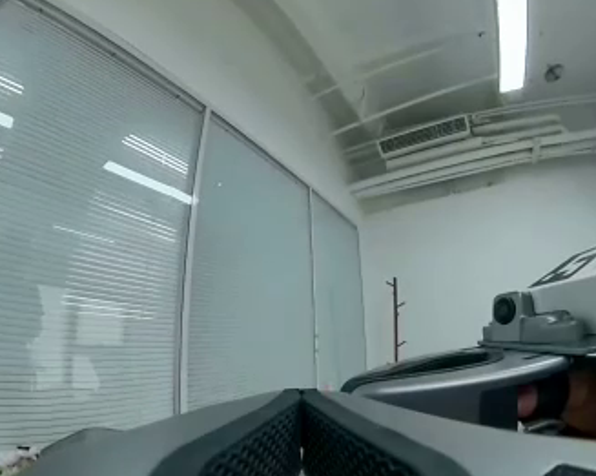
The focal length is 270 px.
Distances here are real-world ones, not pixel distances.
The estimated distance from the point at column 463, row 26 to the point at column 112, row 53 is 2.49 metres.
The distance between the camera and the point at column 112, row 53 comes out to 0.97 metres.
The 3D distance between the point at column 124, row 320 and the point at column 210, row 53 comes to 1.57 metres.
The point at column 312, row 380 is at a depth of 1.77 metres.
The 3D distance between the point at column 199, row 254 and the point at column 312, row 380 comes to 1.21 metres.
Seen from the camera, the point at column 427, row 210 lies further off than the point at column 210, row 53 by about 1.47 metres.
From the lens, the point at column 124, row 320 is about 0.86 metres away.
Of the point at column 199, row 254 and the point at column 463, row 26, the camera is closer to the point at column 199, row 254.
